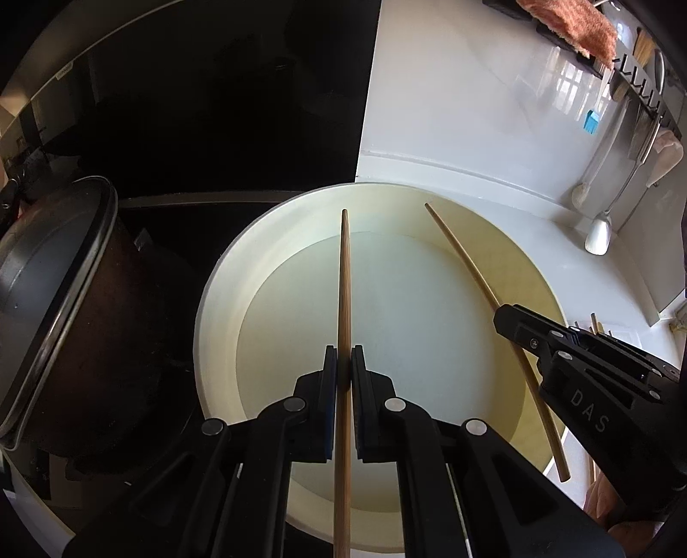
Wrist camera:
How much distance separates the camera from the spot at (478,101)?
0.272 meters.
In terms of distance from the camera, by what margin does the spot at (412,229) exceed the spot at (441,318)?
0.047 meters.
Which is further off, the spot at (528,219) or the spot at (249,275)?
The spot at (528,219).
If I drew a straight line from the spot at (478,101) to the spot at (441,318), how long would it be?
0.318 meters.
How much distance separates the camera from the spot at (291,439)?
0.065 meters.
